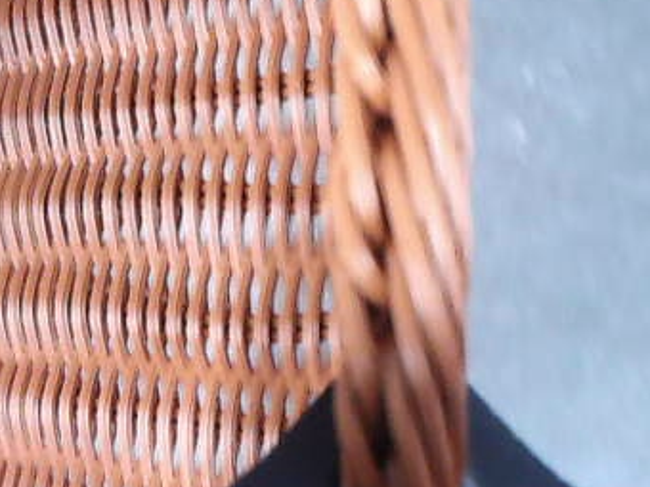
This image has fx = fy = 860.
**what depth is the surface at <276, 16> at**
7.4 inches.

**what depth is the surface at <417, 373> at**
3.4 inches.

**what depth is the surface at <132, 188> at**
8.1 inches.

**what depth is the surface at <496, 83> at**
15.4 inches.

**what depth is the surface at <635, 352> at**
14.4 inches.

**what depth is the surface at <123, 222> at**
8.2 inches.

